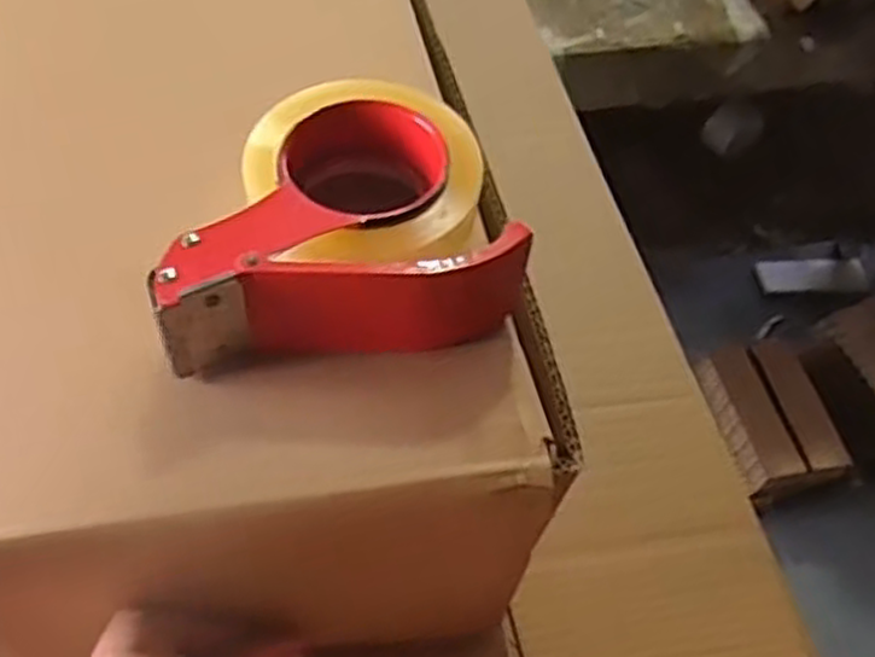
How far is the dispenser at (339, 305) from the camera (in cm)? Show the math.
Edge pixels: (146, 278), (525, 278)
Actual span: about 18.0 cm
Span in pixels = 525 - 146 = 379 px
Focal length: about 890 px
Distance = focal length * actual span / span in pixels = 890 * 18.0 / 379 = 42.3 cm
